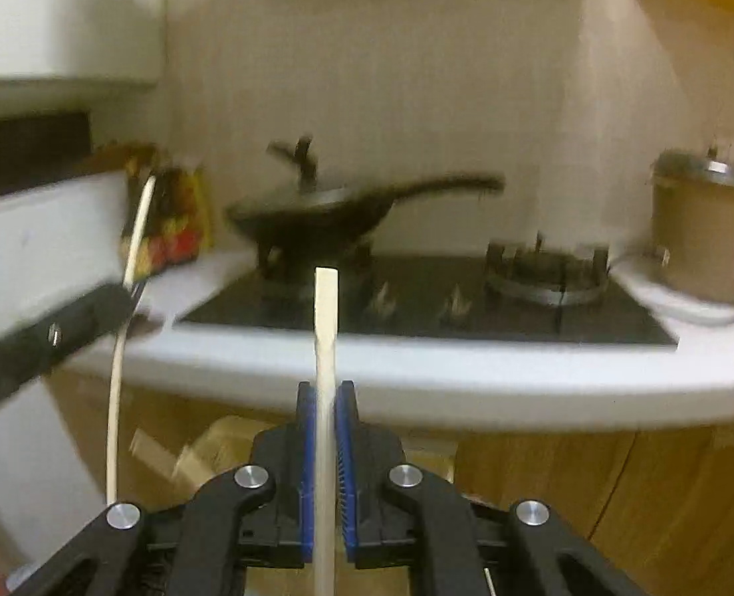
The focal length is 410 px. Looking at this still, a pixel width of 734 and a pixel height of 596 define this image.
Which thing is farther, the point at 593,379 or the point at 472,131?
the point at 472,131

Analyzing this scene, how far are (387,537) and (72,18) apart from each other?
1.056 metres

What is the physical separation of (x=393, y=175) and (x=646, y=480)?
794 millimetres

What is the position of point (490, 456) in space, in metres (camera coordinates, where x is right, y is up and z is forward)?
(0.146, -0.181, 0.435)

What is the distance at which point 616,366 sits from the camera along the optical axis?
0.397 metres

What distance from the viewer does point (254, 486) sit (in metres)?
0.074

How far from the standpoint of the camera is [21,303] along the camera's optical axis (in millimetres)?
572

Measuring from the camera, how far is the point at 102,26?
66.0 cm

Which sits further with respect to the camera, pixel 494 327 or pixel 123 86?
pixel 123 86

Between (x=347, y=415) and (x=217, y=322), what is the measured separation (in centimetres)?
51.8

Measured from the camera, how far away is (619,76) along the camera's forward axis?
0.712 m

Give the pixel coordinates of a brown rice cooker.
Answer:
(711,226)

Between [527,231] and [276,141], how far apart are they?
0.643 meters

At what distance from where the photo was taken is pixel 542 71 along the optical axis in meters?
0.759

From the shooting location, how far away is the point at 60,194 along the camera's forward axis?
651 millimetres

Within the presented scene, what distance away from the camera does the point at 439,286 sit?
0.664 metres

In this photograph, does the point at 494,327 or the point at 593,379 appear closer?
the point at 593,379

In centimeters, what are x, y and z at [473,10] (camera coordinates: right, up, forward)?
(26.0, 64.5, 74.0)
